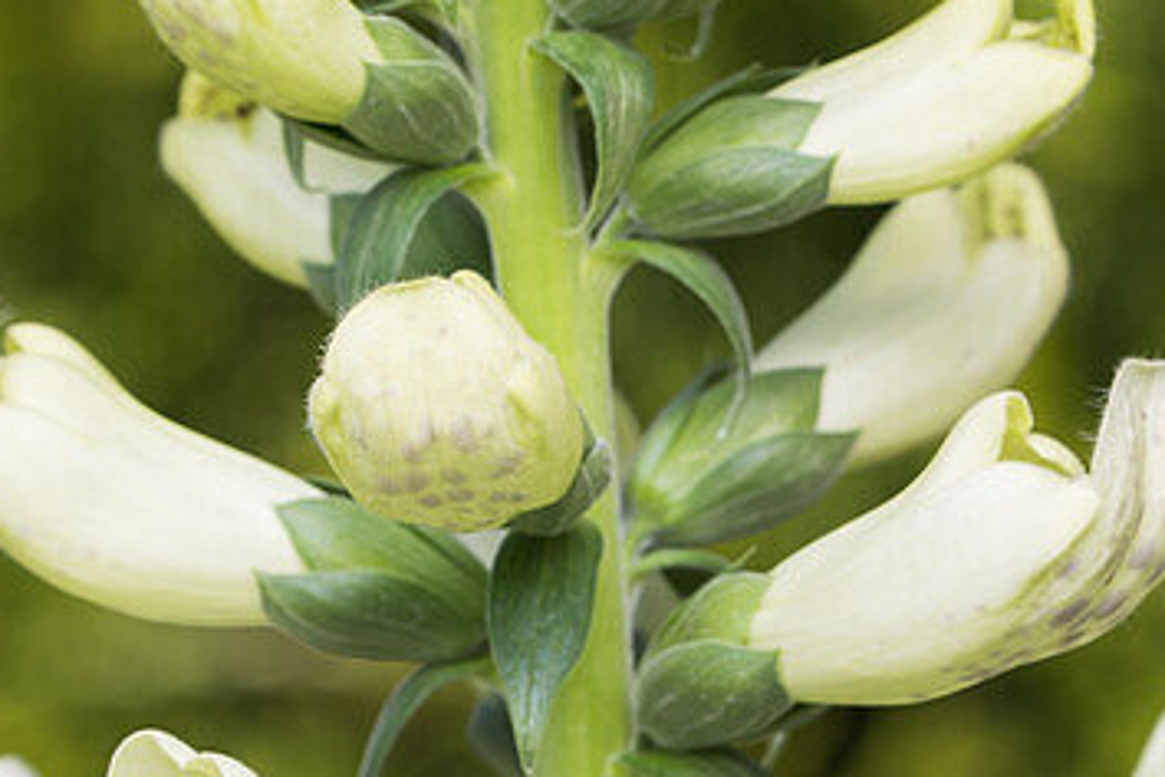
Prompt: Checking: how far is the pale yellow bud at (x=445, y=406) from my camera right now? (Unit: cm) Roughly is fine. Answer in JSON.
Response: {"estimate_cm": 29}

Prompt: Checking: how far is the flower bud at (x=284, y=24) from my camera right now? (Unit: cm) Roughly is fine. Answer in JSON.
Response: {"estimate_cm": 31}

Prompt: Checking: how far is the point at (x=324, y=548) from my camera right now? (Unit: cm) Roughly is fine. Answer in JSON.
Response: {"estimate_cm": 32}

Prompt: Checking: how far is the point at (x=1048, y=51) from my camera right now? (Unit: cm) Roughly is fine. Answer in JSON.
Response: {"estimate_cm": 32}

Prompt: Checking: how far is the point at (x=1018, y=607) from my camera right now? (Unit: cm) Roughly is fine. Answer in JSON.
Response: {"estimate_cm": 30}

